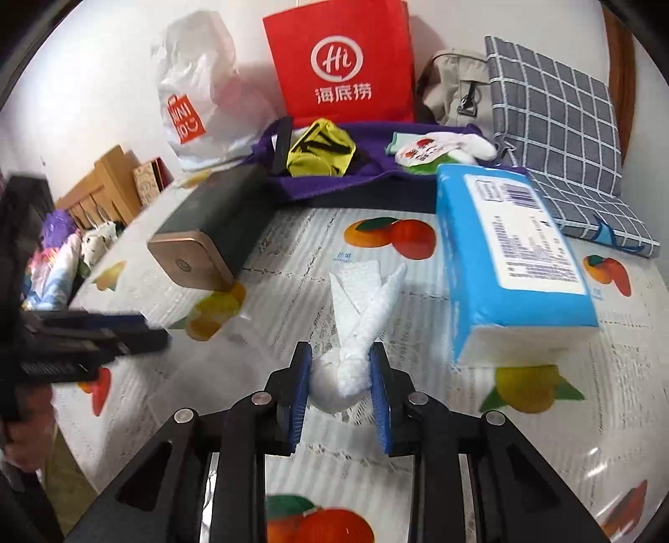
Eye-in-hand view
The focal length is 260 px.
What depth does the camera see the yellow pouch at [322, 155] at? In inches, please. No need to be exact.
Around 11 inches
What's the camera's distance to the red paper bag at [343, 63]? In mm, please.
Around 296 millimeters
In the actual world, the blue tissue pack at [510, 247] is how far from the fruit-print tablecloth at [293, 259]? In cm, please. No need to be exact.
Around 17 centimeters
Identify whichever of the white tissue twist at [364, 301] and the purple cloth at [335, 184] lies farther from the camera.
The purple cloth
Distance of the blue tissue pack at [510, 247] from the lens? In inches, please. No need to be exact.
Around 5 inches
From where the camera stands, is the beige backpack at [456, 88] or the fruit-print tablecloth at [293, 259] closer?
The fruit-print tablecloth
